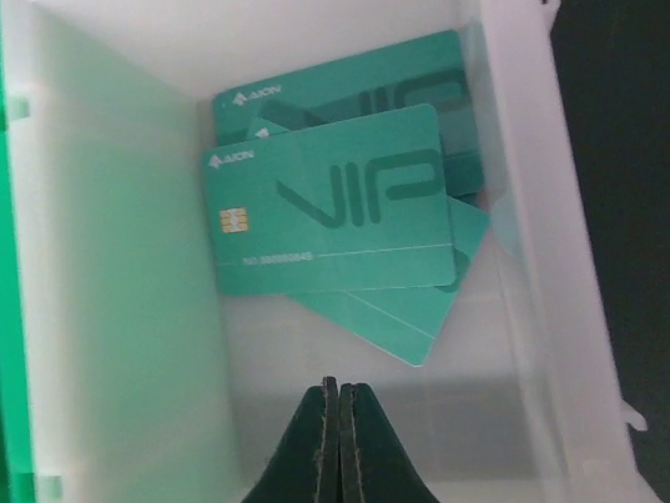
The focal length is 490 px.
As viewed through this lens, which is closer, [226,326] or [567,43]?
[567,43]

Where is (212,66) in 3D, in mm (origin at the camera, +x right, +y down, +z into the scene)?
(-41, -61, 160)

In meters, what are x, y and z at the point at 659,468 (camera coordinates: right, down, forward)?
(0.095, 0.064, 0.145)

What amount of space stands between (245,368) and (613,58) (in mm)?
161

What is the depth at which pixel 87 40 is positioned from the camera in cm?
12.8

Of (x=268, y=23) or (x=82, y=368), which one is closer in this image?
(x=82, y=368)

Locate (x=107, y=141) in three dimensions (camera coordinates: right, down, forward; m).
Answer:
(-0.063, -0.030, 0.132)

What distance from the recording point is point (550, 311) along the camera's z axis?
0.273 ft

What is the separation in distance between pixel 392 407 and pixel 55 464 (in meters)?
0.10

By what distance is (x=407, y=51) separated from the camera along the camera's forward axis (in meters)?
0.16

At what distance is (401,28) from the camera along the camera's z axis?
6.07 inches

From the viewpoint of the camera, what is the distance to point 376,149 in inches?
6.01

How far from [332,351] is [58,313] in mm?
89

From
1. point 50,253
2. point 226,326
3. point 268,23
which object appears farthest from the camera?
point 226,326

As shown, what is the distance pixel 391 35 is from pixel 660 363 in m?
0.13

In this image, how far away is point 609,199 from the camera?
151mm

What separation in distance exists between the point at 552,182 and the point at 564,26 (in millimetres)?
103

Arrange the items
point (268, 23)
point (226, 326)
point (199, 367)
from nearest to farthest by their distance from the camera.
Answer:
point (268, 23), point (199, 367), point (226, 326)

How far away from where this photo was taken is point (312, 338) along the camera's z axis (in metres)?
0.17

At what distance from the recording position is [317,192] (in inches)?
6.39

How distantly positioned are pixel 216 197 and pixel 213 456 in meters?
0.09

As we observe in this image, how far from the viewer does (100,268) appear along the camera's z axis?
0.12 meters

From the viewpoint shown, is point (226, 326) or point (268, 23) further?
point (226, 326)
